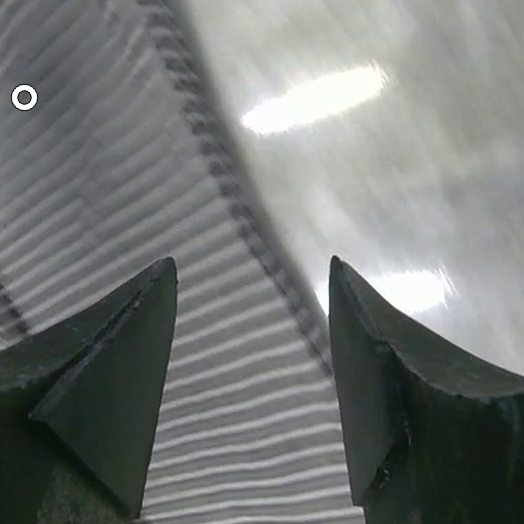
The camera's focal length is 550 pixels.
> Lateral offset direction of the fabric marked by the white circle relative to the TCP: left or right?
Left.
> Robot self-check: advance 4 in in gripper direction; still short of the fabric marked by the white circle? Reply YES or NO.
YES.
